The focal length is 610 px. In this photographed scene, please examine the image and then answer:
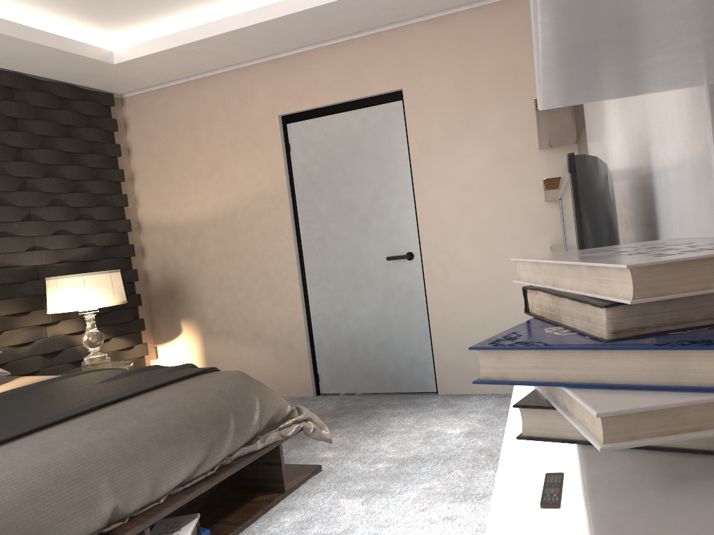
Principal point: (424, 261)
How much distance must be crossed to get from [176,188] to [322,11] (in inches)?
80.5

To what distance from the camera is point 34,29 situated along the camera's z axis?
365 cm

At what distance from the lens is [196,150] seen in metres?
4.79

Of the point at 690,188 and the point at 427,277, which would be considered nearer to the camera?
the point at 690,188

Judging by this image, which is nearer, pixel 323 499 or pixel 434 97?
pixel 323 499

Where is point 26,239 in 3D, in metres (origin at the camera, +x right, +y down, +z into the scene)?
(-2.65, -0.15, 4.09)

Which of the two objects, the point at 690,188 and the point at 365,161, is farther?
the point at 365,161

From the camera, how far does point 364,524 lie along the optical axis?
239 centimetres

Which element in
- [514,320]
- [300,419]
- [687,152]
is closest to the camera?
[687,152]

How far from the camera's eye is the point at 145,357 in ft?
16.4

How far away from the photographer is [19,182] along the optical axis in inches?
161

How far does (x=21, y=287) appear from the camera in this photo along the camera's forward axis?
4.03 metres

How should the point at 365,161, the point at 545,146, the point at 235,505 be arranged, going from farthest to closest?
the point at 365,161 > the point at 545,146 > the point at 235,505

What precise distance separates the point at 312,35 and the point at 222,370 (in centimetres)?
264

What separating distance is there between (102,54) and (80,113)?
2.23ft

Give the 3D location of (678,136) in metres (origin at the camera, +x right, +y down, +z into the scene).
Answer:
(0.35, -0.17, 0.85)

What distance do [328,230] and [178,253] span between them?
4.51ft

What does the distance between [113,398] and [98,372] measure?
26.2 inches

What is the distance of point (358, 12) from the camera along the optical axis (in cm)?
376

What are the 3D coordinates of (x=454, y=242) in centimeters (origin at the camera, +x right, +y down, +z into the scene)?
(20, -13, 407)

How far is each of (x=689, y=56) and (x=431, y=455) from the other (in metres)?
2.77

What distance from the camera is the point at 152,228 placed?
5.01 metres

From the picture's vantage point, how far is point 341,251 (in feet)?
14.6
